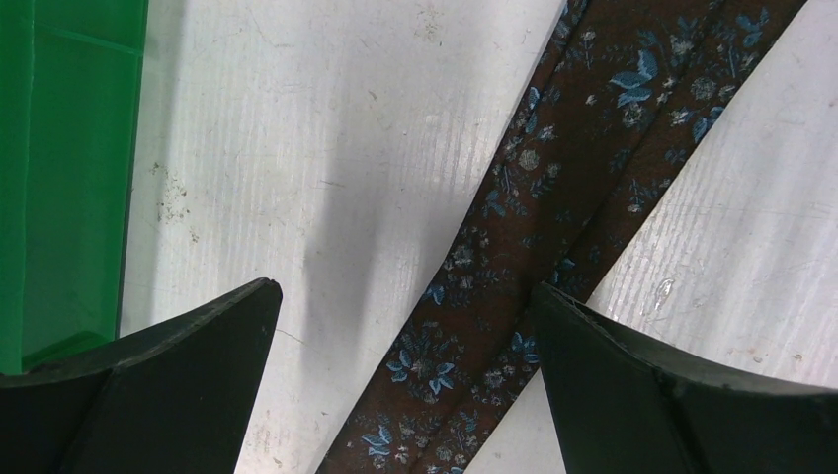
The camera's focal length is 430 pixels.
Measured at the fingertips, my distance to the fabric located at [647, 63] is 105 mm.
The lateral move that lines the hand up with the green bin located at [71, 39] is 106 mm to the left.
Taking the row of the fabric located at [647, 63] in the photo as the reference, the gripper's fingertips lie below it.
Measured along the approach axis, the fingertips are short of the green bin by 53 mm.
